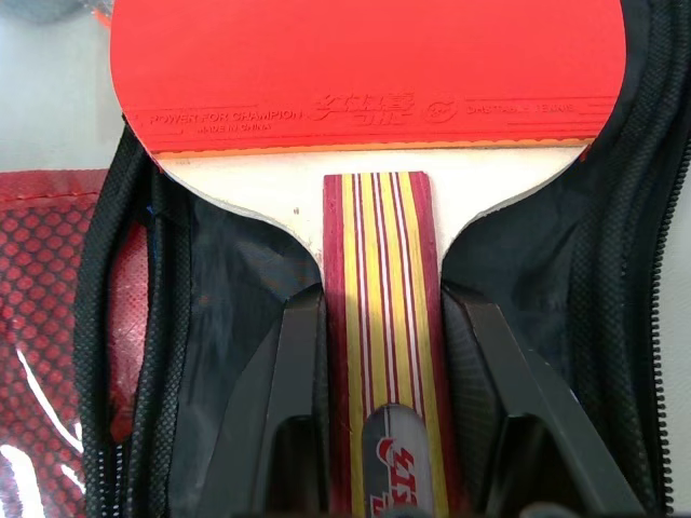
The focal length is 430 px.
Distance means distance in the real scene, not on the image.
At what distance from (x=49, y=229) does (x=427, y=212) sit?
0.325 feet

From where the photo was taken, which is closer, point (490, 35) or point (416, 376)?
point (416, 376)

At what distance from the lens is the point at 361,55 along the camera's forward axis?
109mm

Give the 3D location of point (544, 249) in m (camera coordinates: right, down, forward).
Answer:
(0.057, -0.002, 0.118)

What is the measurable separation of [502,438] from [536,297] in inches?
2.45

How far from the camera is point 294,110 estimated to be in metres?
0.108

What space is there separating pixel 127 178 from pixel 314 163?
2.16 inches

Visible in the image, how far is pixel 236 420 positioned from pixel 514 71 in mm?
105

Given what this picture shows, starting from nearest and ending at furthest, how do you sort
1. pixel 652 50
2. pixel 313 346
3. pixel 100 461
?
1. pixel 313 346
2. pixel 100 461
3. pixel 652 50

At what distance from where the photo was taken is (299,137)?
108 millimetres

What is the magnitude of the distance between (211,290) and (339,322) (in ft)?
0.152

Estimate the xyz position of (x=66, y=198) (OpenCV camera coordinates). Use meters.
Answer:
(-0.076, -0.017, 0.118)

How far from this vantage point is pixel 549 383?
0.063m

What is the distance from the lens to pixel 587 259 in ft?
0.372

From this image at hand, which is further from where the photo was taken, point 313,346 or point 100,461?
point 100,461

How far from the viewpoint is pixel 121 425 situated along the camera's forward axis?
100mm

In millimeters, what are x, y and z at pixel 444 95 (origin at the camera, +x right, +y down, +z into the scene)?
(27, -42, 109)

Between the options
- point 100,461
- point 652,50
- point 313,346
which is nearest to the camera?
point 313,346

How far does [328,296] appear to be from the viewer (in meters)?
0.086

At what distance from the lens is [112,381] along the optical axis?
4.06 inches

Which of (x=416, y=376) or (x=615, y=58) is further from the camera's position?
(x=615, y=58)

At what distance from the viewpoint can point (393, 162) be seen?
106 mm
